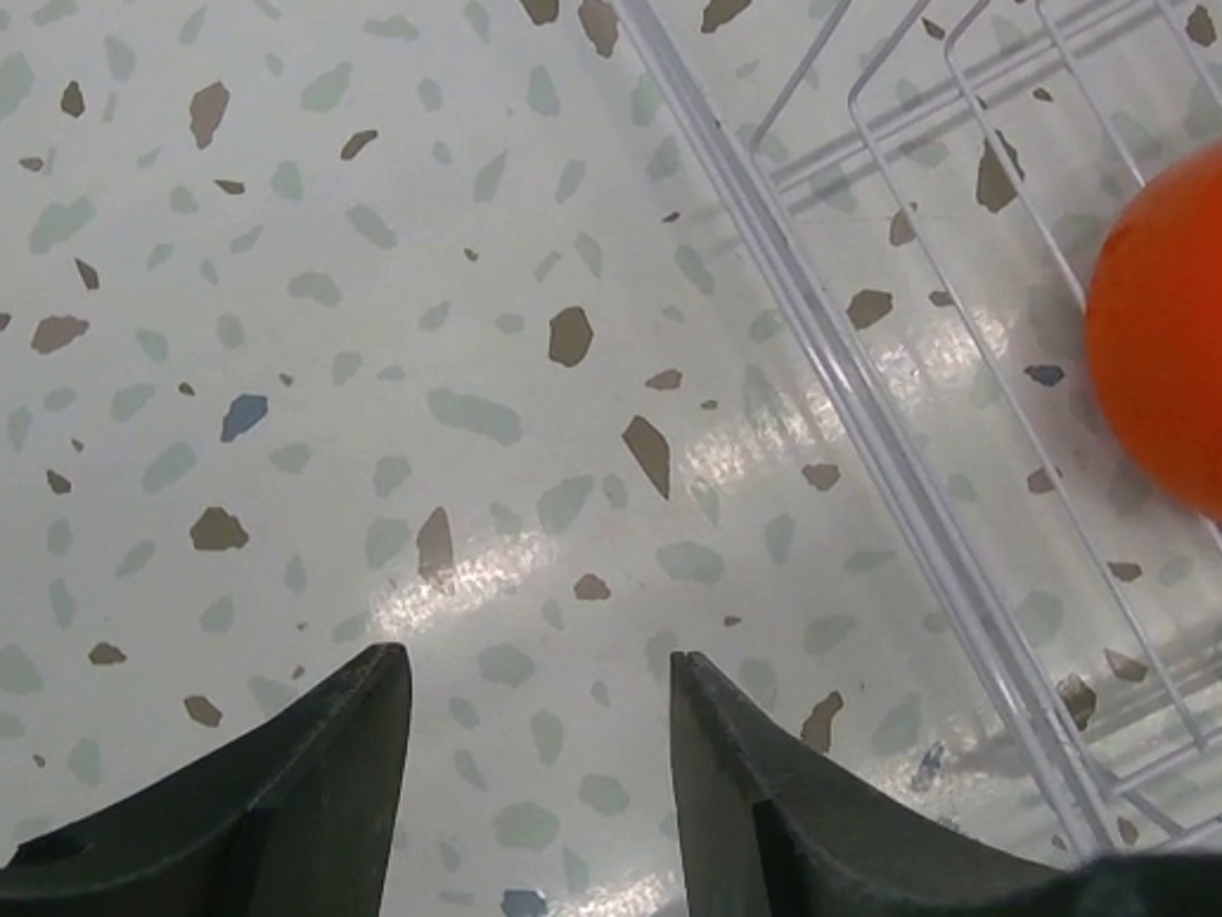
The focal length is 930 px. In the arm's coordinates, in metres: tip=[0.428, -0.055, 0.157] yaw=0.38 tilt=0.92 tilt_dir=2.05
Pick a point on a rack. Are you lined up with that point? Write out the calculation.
Rack: at (882, 439)
Spot straight below the gripper: (612, 630)
Error right in the image ~ 0.082 m
Error up in the image ~ 0.059 m
Image right, in the arm's axes = (cos(yaw), sin(yaw)) = (cos(0.38), sin(0.38)) = (0.929, 0.371)
Image up, in the arm's axes = (-sin(yaw), cos(yaw)) = (-0.371, 0.929)
Move = error right * image right + error up * image up = 0.082 * (0.929, 0.371) + 0.059 * (-0.371, 0.929) = (0.054, 0.085) m
Target = tip + move = (0.428, -0.055) + (0.054, 0.085) = (0.482, 0.030) m
Distance to move = sqrt(0.054**2 + 0.085**2) = 0.101 m
Lined up (within 0.02 m)? 0.101 >= 0.02, so no
